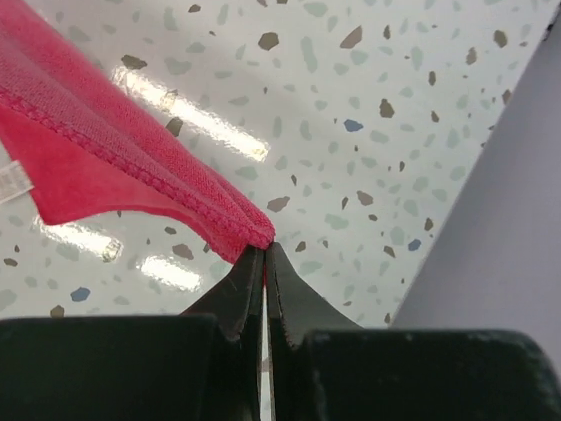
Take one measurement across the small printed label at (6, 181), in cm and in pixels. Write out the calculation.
Actual span ≈ 2.4 cm
Edges: (0, 169), (15, 196)
Apparent span = √((15 - 0)² + (196 - 169)²) = 31 px
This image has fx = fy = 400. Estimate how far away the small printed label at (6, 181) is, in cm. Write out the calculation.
Depth = focal length × actual span / apparent span = 400 × 2.4 / 31 = 31.0 cm
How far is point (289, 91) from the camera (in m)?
0.356
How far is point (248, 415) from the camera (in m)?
0.067
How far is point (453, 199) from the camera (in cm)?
42.1
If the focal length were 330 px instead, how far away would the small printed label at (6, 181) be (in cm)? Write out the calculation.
Depth = focal length × actual span / apparent span = 330 × 2.4 / 31 = 25.5 cm
